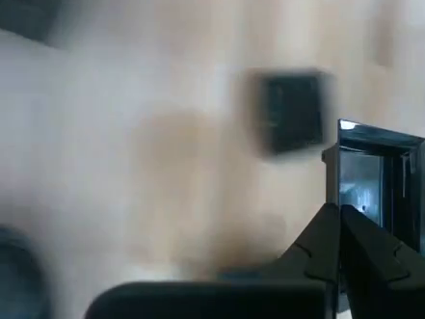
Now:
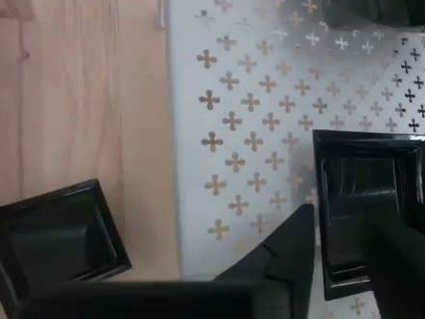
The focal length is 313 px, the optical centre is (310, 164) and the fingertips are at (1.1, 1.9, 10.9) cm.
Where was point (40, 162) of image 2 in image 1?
[285, 42]
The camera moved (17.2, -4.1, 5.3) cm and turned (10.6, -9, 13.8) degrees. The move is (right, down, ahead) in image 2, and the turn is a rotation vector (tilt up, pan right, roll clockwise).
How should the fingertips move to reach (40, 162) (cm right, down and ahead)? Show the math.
Same point in image 1: (285, 42)
Lens distortion: small
Corrected for the turn = (285, 42) rotated by (-10.6, 9, -13.8) degrees = (314, 108)
Parallax in x = 314 − 40 = 274 px
Pixels from centre = 314 − 310 = 4 px
Depth = (focal length × move right − pixels from centre × move ahead) ÷ parallax = (313 × 17.2 − 4 × 5.3) ÷ 274 = (5383.6 − 21.2) ÷ 274 = 5362.4 ÷ 274 = 19.6 cm
Right of the camera ≈ -17.1 cm
Down from the camera ≈ -0.1 cm
Offset = (right, down, depth) − fingertips = (-17.1, -0.1, 19.6) − (1.1, 1.9, 10.9) = (-18.2, -2.0, 8.7) cm
Between the fingers? no
